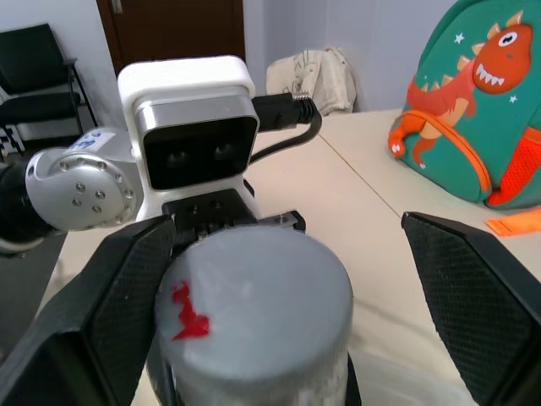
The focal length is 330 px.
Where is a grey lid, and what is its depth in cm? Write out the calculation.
Location: (271, 288)
Opposite edges: (155, 308), (352, 308)
Size in the image = 352 − 155 = 197 px
Real size ≈ 4.6 cm
Distance from the camera = focal length × real size / size in the image = 330 × 4.6 / 197 = 7.7 cm
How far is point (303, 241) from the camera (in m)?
0.091
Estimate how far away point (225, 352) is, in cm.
6.7
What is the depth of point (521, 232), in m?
0.398
